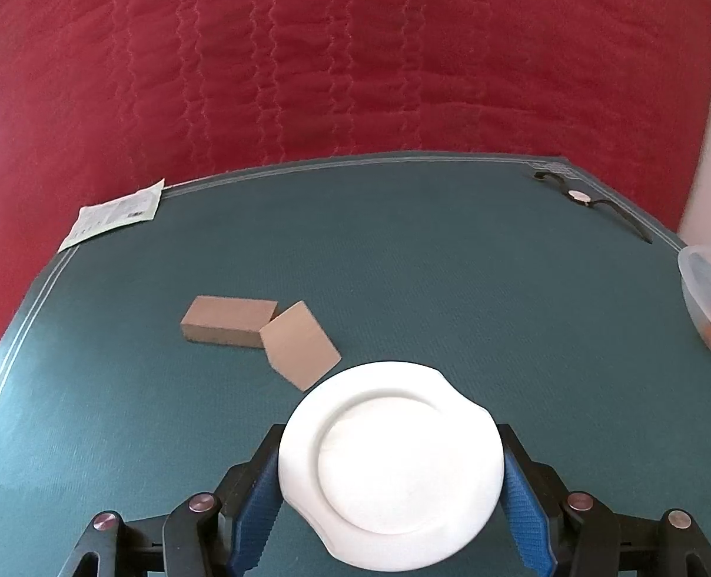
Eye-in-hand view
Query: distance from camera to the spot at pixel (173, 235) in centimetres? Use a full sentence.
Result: The camera is separated from the spot at pixel (173, 235) by 33.1 cm.
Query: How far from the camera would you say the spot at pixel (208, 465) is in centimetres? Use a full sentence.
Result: In this image, the depth of the spot at pixel (208, 465) is roughly 14.6 cm.
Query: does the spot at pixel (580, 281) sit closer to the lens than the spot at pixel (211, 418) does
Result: No
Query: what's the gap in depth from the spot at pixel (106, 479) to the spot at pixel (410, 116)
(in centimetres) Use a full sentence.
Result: From the viewpoint, the spot at pixel (410, 116) is farther than the spot at pixel (106, 479) by approximately 34.6 cm.
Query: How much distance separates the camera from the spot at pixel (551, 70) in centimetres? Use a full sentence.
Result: The depth of the spot at pixel (551, 70) is 45.2 cm.
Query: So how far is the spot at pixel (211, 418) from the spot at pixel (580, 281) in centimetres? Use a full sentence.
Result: distance from the spot at pixel (211, 418) to the spot at pixel (580, 281) is roughly 27.8 cm
